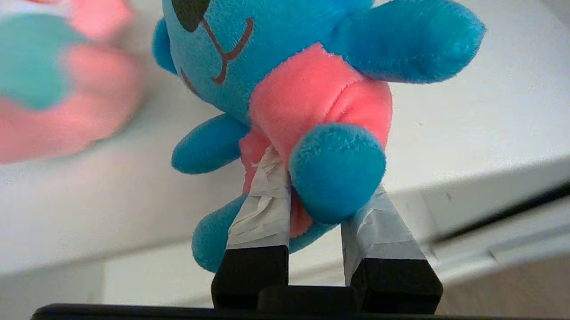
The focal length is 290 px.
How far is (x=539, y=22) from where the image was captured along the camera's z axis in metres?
0.410

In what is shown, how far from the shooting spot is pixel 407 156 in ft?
0.895

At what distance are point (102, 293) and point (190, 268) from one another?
0.172 m

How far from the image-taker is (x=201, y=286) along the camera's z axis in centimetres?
64.0

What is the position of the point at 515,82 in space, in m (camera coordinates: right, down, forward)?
(0.275, -0.097, 0.343)

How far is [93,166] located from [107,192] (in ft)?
0.087

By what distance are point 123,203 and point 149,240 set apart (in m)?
0.036

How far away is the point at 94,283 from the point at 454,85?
0.637 meters

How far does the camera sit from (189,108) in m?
0.262

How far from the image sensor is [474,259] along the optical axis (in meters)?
0.754

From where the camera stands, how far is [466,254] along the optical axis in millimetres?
747

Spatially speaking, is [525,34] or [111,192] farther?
[525,34]

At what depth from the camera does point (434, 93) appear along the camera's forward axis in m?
0.317

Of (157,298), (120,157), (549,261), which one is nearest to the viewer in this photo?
(120,157)

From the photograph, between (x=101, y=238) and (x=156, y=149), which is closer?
(x=101, y=238)

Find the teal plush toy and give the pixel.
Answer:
(285, 89)

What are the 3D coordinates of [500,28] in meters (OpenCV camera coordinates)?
(0.294, -0.183, 0.391)

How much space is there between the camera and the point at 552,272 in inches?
33.49
